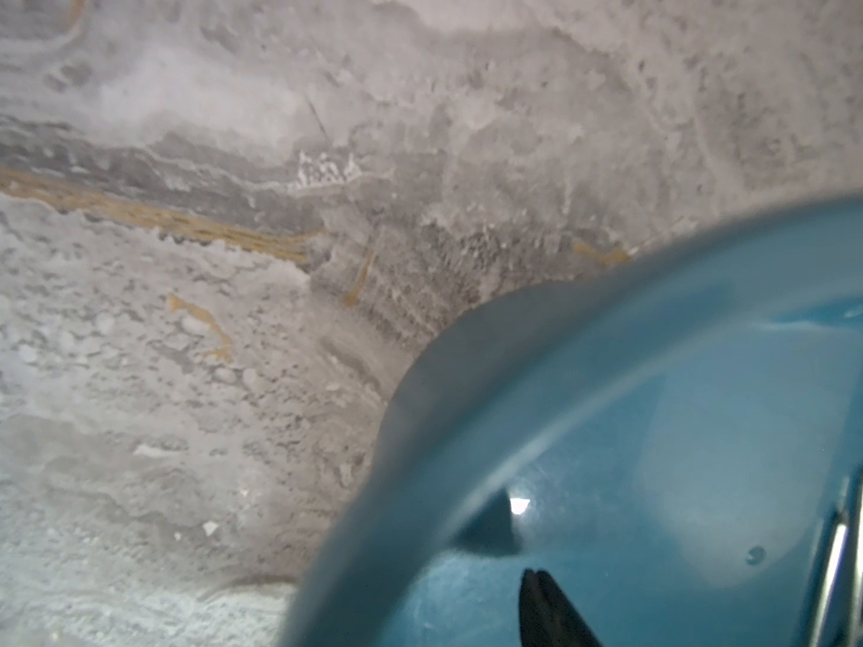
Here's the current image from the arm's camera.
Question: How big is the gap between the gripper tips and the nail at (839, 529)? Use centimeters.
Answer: about 11.6 centimeters

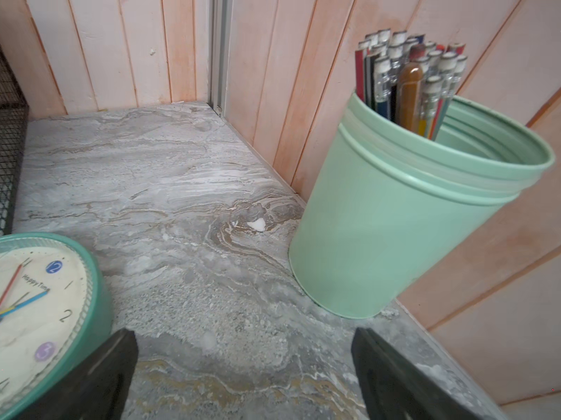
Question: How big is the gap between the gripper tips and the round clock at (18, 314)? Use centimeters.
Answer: about 16.2 centimeters

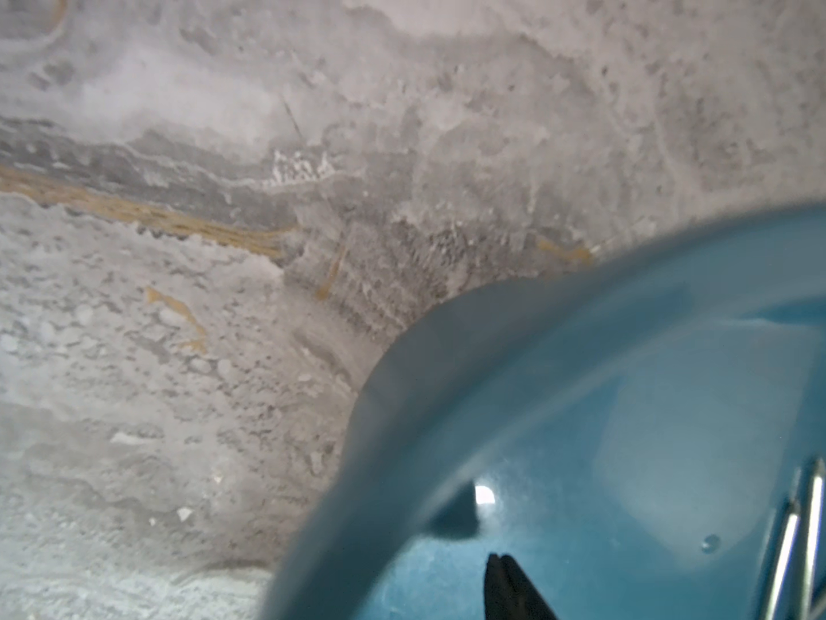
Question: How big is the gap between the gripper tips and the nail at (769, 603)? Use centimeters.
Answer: about 12.1 centimeters

